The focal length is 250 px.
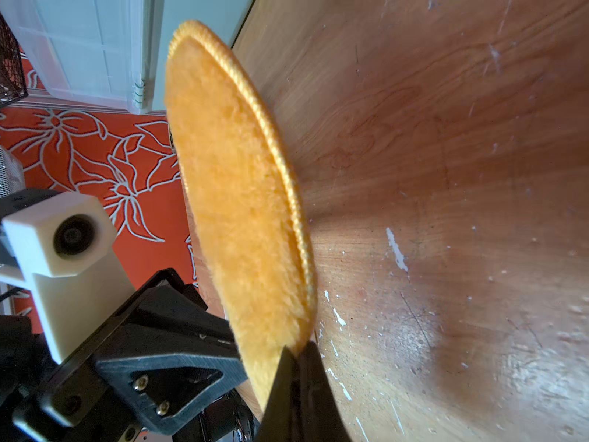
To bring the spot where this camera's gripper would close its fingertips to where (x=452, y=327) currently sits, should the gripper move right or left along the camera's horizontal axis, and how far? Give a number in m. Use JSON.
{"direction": "right", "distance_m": 0.086}

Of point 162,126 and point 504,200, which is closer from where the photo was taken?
point 504,200

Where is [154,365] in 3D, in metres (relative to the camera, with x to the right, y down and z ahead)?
(-0.072, 0.069, 0.131)

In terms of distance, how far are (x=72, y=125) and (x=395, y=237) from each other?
92.9cm

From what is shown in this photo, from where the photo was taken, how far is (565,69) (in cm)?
8.9

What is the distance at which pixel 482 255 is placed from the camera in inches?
4.77

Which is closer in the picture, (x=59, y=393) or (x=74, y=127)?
(x=59, y=393)

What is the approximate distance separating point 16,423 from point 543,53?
0.279 meters

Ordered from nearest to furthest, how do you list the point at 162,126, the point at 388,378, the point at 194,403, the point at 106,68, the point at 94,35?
the point at 194,403 → the point at 388,378 → the point at 94,35 → the point at 106,68 → the point at 162,126

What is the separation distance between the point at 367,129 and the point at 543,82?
8.9 cm

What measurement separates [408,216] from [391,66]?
86 mm

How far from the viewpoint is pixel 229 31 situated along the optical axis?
0.295m

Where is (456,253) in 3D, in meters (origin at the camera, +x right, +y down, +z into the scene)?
(0.087, 0.016, 0.131)

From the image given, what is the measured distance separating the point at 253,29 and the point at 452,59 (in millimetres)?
241

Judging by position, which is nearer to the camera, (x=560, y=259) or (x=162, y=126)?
(x=560, y=259)

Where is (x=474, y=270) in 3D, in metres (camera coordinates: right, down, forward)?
(0.092, 0.024, 0.125)

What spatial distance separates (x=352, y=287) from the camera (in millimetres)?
203

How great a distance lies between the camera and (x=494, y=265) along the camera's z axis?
11.8 centimetres

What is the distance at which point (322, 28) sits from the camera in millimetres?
190

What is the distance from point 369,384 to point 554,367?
0.126 m

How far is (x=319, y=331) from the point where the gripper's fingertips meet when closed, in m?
0.168

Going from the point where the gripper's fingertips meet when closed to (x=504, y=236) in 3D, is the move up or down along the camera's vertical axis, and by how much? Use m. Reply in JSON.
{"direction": "up", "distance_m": 0.042}

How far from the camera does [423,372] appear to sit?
0.521ft

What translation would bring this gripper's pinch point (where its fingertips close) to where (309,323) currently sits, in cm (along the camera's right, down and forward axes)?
(0.3, -1.6, -1.0)

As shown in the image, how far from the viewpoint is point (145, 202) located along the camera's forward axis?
0.792 metres

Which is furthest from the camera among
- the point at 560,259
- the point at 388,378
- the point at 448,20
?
the point at 388,378

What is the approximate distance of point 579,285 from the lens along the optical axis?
3.75 inches
